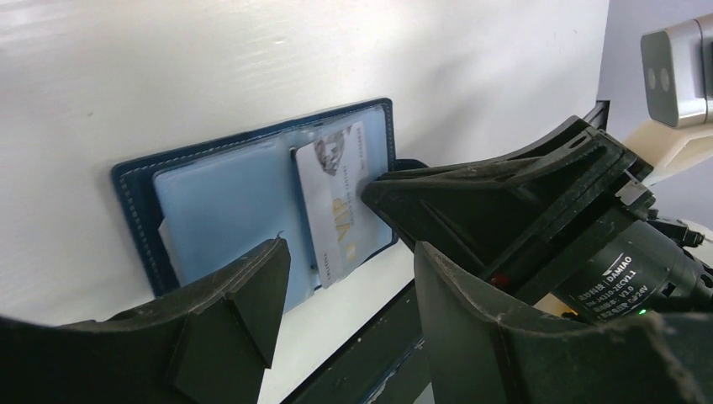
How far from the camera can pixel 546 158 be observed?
164 millimetres

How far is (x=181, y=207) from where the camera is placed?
0.488 feet

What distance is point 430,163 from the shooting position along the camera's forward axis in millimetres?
281

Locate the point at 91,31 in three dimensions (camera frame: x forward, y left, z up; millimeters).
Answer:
(121, 91, 59)

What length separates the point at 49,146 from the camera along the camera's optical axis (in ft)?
0.396

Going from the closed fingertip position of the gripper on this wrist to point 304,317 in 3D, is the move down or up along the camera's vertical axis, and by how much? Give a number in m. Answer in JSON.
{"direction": "down", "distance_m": 0.053}

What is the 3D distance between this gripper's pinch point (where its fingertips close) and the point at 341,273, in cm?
8.2

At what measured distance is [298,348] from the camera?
229 millimetres

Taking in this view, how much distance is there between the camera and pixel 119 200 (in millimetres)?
138

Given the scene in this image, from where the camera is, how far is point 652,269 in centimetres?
16.1

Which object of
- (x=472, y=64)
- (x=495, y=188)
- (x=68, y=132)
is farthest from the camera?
(x=472, y=64)

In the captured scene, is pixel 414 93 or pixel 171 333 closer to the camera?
pixel 171 333

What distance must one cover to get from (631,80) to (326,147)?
0.564 metres

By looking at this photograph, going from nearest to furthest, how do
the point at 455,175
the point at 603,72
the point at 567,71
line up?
1. the point at 455,175
2. the point at 567,71
3. the point at 603,72

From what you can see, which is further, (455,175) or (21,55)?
(455,175)

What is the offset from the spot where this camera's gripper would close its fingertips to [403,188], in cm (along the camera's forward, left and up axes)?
(4.8, -2.7, 2.6)

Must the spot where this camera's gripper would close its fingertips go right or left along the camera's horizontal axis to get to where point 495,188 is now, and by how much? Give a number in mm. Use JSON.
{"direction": "right", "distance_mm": 67}

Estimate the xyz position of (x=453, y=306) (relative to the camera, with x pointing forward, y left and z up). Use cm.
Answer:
(8.3, -2.1, -2.3)

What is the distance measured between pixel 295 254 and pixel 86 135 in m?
0.107

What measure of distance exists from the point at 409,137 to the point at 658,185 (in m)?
0.559

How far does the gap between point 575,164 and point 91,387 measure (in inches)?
6.69

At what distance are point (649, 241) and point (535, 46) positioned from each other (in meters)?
0.264

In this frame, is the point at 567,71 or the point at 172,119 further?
the point at 567,71

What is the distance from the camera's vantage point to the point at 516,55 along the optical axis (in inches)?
13.27

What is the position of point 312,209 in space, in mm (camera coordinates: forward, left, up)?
(198, 27, -2)

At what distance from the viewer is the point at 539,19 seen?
0.351m

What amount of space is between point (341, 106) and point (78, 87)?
0.119 metres
